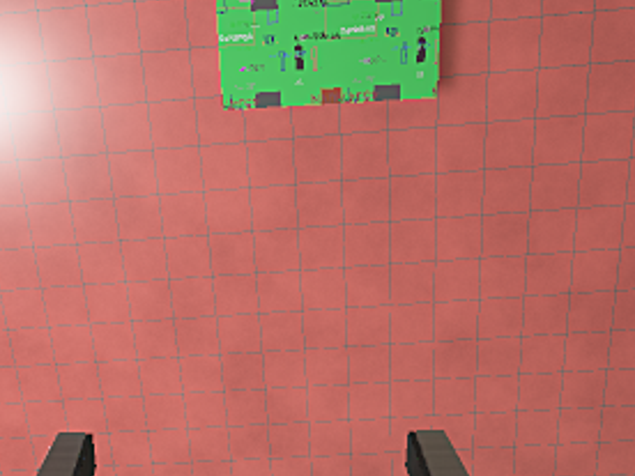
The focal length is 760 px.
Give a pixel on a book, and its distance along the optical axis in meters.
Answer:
[314, 3], 0.494 meters

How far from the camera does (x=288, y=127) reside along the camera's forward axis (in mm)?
539

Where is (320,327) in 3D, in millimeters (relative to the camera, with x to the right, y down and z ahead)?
(2, 69, 589)

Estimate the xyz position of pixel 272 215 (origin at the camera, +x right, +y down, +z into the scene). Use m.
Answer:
(-0.033, -0.016, 0.558)

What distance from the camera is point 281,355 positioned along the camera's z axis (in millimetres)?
594

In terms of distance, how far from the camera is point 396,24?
50.2 cm

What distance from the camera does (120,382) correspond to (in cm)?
59.2

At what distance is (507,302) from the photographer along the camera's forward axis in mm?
593

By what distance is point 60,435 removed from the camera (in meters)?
0.16

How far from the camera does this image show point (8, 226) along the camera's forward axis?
1.786ft

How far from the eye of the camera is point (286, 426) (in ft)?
2.02
